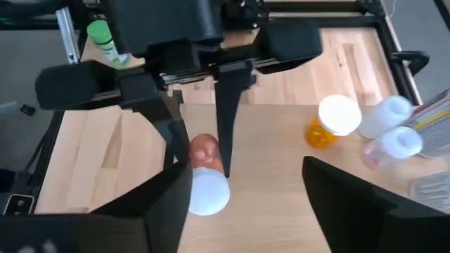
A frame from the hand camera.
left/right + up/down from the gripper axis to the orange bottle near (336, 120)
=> right 4.0 inches, then down 0.9 inches
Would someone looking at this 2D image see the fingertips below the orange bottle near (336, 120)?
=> yes
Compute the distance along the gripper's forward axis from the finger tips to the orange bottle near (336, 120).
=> 5.2 inches
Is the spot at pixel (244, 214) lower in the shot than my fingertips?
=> yes
